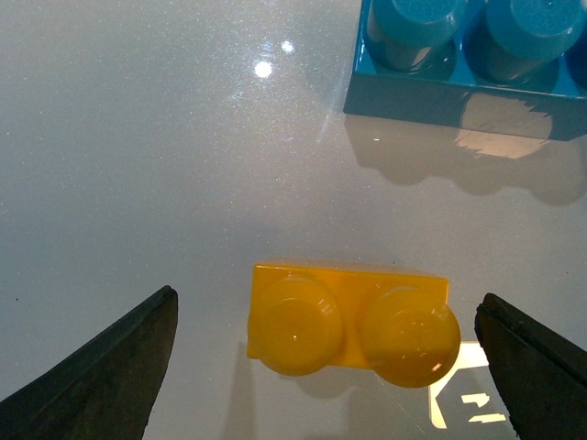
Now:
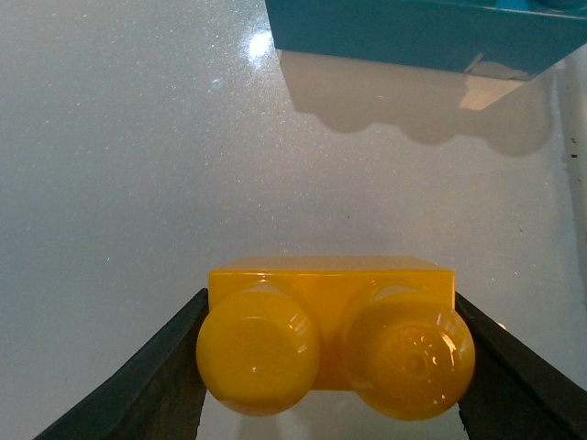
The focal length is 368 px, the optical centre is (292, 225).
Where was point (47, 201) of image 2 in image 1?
[136, 244]
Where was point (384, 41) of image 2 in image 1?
[444, 111]
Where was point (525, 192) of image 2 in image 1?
[564, 237]
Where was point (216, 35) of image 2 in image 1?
[288, 98]
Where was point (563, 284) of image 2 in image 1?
out of view
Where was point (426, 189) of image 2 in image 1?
[476, 235]
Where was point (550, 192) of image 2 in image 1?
out of view
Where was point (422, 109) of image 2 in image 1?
[471, 164]
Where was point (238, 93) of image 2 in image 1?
[308, 150]
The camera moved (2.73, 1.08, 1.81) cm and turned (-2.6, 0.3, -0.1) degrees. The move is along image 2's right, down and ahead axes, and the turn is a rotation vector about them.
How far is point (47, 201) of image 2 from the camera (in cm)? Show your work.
Same point in image 1: (136, 244)
Lens distortion: small
Corrected for the turn = (136, 244) rotated by (2.6, -0.3, 0.1) degrees = (134, 227)
Shift in x = 134 - 47 = 87 px
Pixels from centre = 134 - 292 = -158 px
Depth = (focal length * move right - pixels from centre * move ahead) / shift = (368 * 2.73 - (-158) * 1.81) / 87 = (1004.64 - (-285.98)) / 87 = 1290.62 / 87 = 14.8 cm
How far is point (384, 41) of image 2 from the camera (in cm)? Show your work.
Same point in image 1: (444, 111)
Lens distortion: small
Corrected for the turn = (444, 111) rotated by (2.6, -0.3, 0.1) degrees = (444, 93)
Shift in x = 444 - 384 = 60 px
Pixels from centre = 444 - 292 = 152 px
Depth = (focal length * move right - pixels from centre * move ahead) / shift = (368 * 2.73 - 152 * 1.81) / 60 = (1004.64 - 275.12) / 60 = 729.52 / 60 = 12.2 cm
